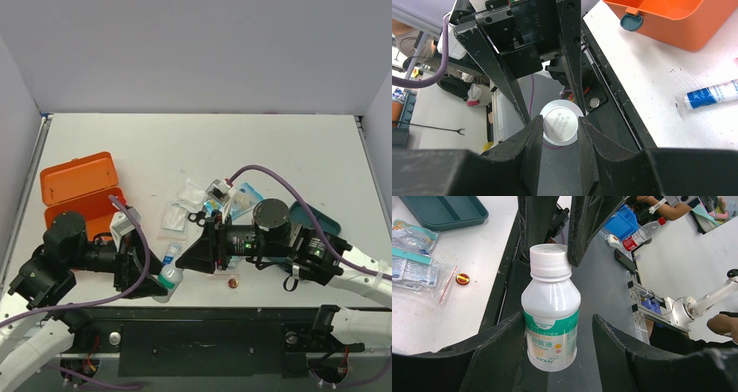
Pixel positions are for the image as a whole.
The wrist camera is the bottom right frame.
**Question:** Tell me the actual length of the white bottle at x=551, y=302. Answer in centimeters. Reply in plain English.
**Answer:** That's around 9.6 centimetres.

**Question:** What would you say the width of the white bottle at x=551, y=302 is (centimeters)? Reply in plain English.
**Answer:** Somewhere near 3.8 centimetres.

